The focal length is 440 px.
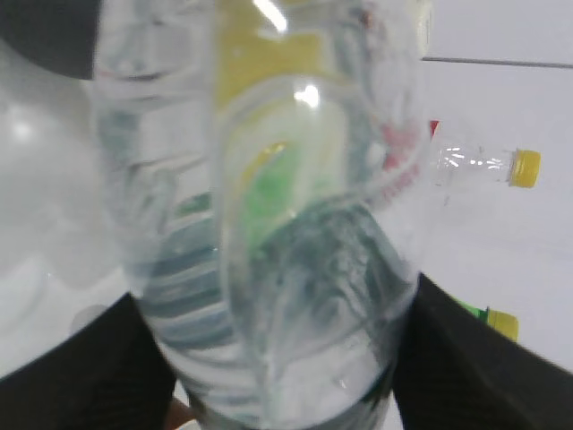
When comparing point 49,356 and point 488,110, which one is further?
point 488,110

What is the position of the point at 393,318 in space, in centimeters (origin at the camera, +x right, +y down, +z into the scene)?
(2.5, 2.9, 10.7)

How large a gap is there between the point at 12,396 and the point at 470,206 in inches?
20.75

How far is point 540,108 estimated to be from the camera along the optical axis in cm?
47.1

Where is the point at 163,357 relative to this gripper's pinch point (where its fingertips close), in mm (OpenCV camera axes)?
(-26, 10, -23)

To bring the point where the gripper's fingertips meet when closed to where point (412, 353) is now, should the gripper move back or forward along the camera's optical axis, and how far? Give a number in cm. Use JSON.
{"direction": "back", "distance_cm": 2.5}

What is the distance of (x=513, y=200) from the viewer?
0.509 metres

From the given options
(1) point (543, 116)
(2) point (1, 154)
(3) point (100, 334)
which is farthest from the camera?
(1) point (543, 116)

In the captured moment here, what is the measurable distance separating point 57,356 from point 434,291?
7.4cm

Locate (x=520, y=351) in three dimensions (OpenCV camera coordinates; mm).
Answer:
(40, 26, 75)

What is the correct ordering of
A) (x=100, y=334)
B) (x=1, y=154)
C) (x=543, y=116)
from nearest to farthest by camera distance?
(x=100, y=334) < (x=1, y=154) < (x=543, y=116)

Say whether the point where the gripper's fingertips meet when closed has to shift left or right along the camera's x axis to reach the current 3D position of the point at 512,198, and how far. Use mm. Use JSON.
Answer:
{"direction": "right", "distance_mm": 259}

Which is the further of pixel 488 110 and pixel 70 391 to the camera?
pixel 488 110

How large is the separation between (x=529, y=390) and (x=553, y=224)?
0.519 metres

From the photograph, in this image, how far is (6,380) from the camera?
0.219 ft

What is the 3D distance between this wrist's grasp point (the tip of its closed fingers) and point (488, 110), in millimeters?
444

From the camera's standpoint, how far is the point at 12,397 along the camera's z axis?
62 millimetres

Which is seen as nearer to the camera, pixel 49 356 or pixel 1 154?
pixel 49 356

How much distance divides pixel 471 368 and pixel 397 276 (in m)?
0.038

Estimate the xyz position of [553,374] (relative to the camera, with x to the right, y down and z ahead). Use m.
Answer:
(0.041, 0.027, 0.068)

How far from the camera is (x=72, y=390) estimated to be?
0.209 feet

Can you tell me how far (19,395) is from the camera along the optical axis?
6.2 centimetres

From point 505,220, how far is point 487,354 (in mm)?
496

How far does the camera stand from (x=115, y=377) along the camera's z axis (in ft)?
0.238

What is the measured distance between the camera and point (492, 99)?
1.580 feet

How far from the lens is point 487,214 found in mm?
521

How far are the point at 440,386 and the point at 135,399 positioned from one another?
0.056 metres
